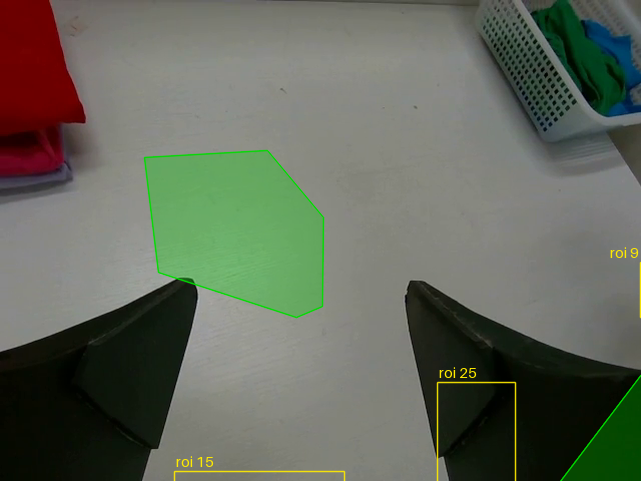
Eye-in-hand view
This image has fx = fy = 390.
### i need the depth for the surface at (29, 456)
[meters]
0.068

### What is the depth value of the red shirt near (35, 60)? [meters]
0.354

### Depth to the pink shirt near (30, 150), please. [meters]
0.363

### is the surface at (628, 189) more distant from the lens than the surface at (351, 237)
yes

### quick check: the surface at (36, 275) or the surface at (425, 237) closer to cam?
surface at (36, 275)

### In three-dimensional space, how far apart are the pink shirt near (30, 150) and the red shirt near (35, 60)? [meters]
0.081

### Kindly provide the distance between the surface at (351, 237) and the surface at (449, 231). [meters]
0.144

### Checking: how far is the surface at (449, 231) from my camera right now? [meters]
0.525

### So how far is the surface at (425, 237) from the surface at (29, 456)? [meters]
0.485

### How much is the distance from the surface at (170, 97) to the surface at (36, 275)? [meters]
0.254

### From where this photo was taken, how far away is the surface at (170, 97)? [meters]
0.482

